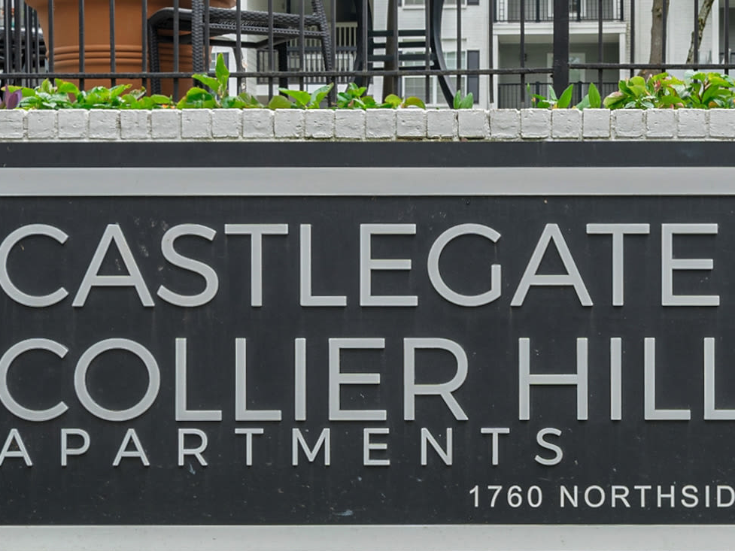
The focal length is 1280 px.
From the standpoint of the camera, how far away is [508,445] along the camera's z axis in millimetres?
2967

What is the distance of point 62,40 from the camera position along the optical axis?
160 inches

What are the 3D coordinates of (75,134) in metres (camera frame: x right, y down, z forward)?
(-0.66, -0.33, 3.10)

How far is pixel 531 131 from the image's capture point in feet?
9.68

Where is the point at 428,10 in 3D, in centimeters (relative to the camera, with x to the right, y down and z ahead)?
(19, -80, 381)

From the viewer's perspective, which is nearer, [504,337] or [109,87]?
[504,337]

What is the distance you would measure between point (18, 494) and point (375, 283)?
3.04 ft

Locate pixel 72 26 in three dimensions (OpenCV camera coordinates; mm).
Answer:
(-899, -783, 4118)

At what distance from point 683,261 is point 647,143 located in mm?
282

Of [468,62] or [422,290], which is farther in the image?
[468,62]

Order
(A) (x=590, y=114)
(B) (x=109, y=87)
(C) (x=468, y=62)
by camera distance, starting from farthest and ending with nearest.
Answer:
(C) (x=468, y=62) → (B) (x=109, y=87) → (A) (x=590, y=114)

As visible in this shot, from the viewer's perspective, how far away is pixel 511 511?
9.75 feet

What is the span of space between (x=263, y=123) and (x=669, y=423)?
45.8 inches

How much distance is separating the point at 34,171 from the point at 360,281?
78 centimetres

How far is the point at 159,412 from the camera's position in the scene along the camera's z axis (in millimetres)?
3078

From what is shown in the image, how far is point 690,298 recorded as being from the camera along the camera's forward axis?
9.41ft

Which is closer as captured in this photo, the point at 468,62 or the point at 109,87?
the point at 109,87

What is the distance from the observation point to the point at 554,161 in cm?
290

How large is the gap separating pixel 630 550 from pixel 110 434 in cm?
121

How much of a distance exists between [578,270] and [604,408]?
12.5 inches

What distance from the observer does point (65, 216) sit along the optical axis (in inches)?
121

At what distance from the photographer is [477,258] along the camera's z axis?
2949mm

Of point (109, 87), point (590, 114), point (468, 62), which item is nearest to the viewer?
point (590, 114)
